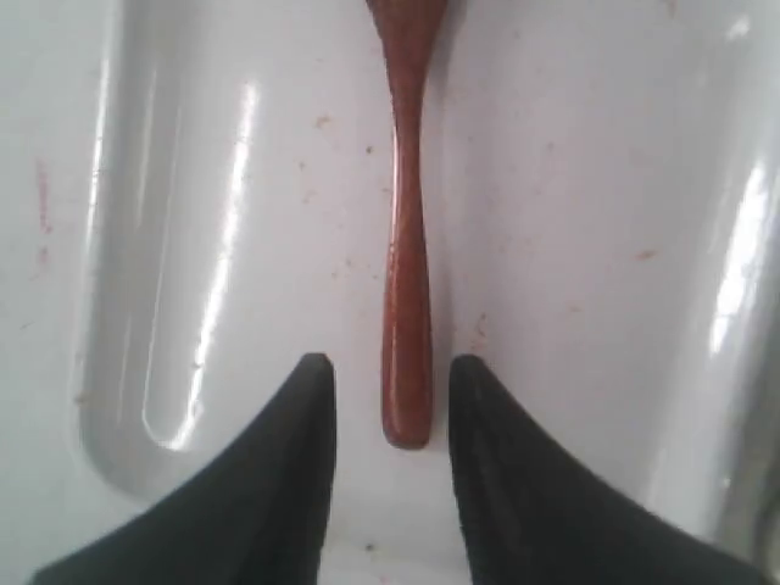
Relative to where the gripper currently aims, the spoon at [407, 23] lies 0.6 cm to the right and 7.6 cm up.
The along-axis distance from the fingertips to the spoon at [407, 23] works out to 6.6 cm.
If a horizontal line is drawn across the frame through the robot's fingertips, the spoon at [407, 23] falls above it.
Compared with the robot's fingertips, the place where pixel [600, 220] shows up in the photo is higher.
